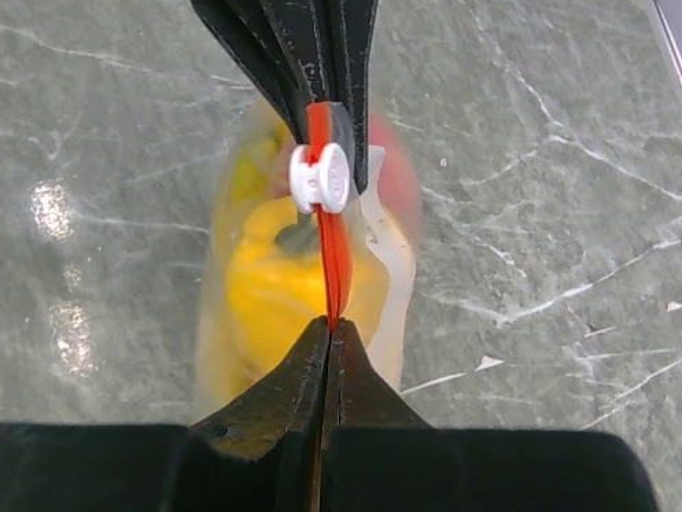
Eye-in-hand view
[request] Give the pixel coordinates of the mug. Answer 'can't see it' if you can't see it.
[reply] can't see it
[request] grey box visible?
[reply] No.
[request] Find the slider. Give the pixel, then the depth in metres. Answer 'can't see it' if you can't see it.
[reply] column 320, row 177, 0.119 m
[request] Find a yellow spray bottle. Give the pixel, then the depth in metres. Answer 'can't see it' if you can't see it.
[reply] can't see it
